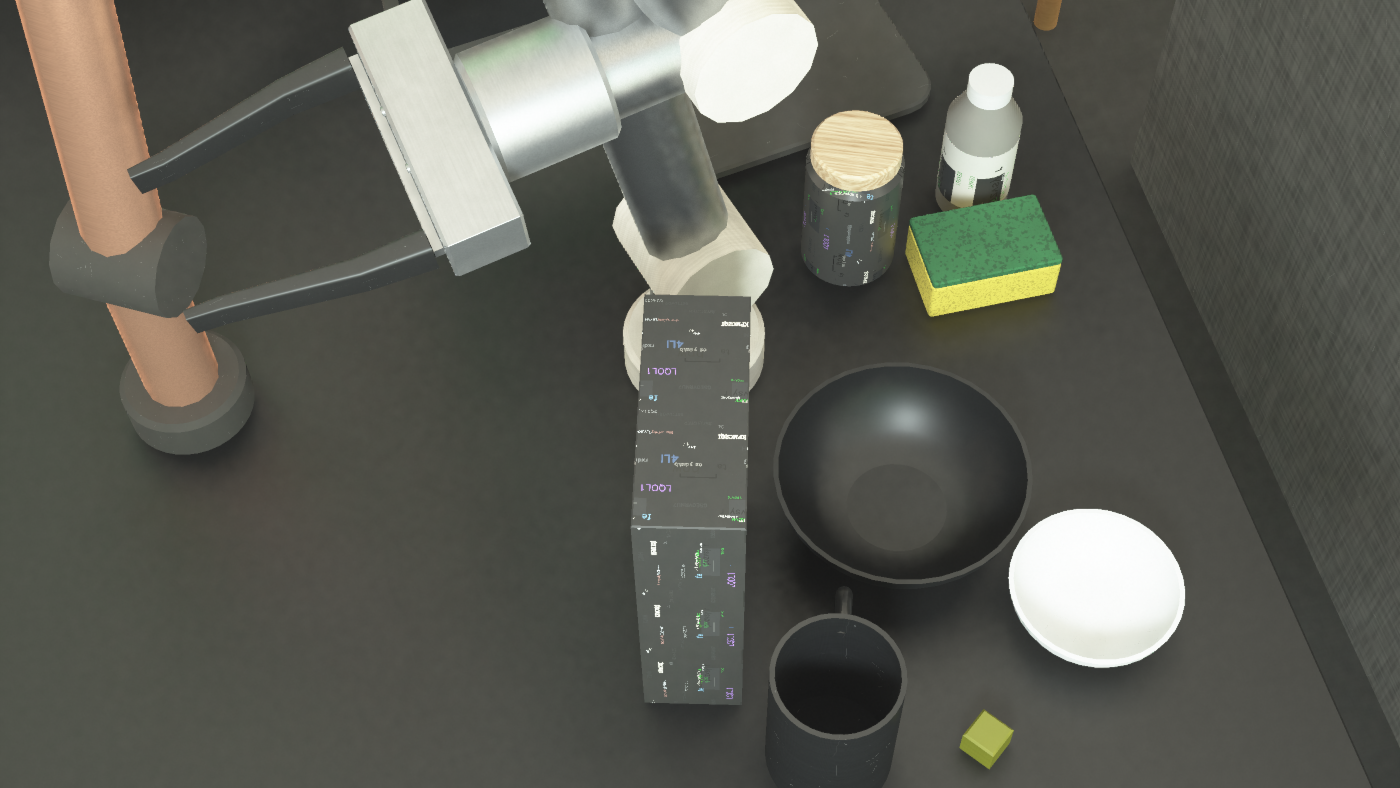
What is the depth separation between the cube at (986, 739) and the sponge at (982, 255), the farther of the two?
0.17 m
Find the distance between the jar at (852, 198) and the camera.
1.22 m
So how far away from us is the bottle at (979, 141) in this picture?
1.27 m
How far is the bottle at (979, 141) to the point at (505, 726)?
0.50 m
